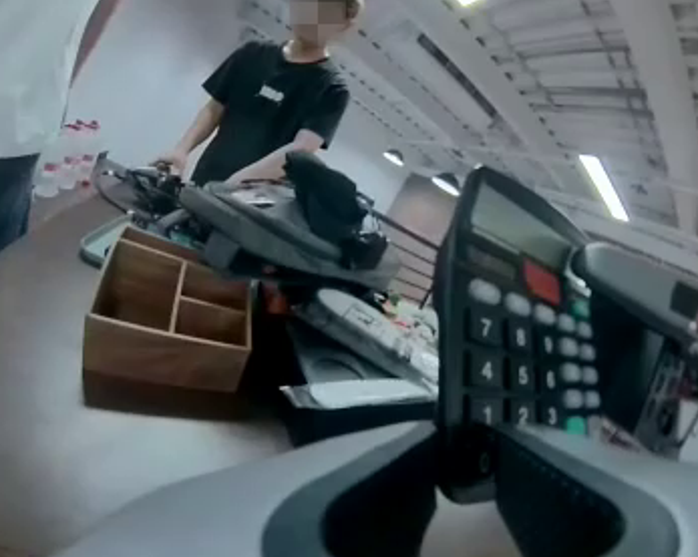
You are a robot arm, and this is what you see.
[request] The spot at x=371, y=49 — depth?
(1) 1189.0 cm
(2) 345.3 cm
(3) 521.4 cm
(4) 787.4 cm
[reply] 2
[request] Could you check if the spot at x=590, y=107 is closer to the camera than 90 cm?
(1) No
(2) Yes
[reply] 1
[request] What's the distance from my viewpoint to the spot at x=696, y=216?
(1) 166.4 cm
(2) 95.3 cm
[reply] 1
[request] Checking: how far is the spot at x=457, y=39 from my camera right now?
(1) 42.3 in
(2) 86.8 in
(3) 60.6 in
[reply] 2
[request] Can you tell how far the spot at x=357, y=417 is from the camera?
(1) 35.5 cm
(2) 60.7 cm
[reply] 1
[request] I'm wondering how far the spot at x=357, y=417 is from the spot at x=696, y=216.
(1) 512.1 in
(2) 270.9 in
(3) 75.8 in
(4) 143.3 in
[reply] 4
